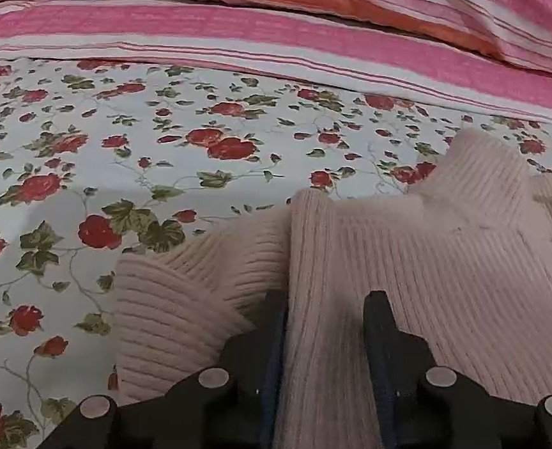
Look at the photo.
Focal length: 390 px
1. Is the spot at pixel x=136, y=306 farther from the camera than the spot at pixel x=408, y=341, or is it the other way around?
Probably the spot at pixel x=136, y=306.
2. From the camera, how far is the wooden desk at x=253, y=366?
I can't answer that: there isn't a wooden desk in the photo.
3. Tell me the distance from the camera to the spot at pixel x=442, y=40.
That's 334 millimeters.
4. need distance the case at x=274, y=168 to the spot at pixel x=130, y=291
I'd need a view that shows the case, and this one doesn't.
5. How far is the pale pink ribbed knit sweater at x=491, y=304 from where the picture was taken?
It's roughly 124 millimeters from the lens.
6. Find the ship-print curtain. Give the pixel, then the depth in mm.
I don't see the ship-print curtain anywhere in the frame.
